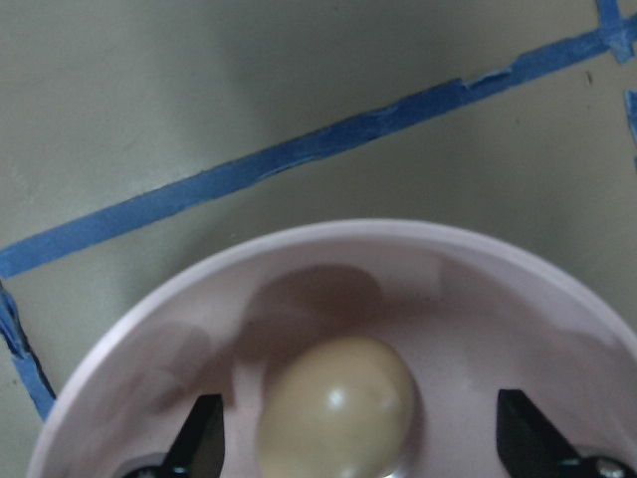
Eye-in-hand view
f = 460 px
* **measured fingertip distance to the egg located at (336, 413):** 2 cm.
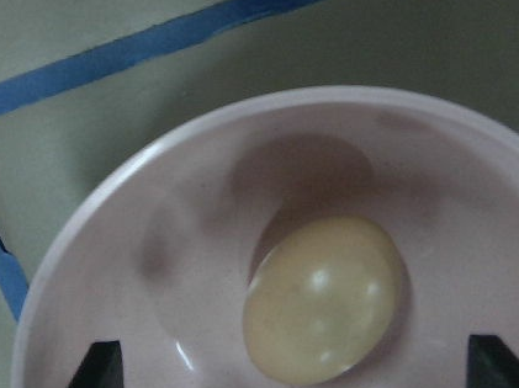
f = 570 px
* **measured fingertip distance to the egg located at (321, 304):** 2 cm.
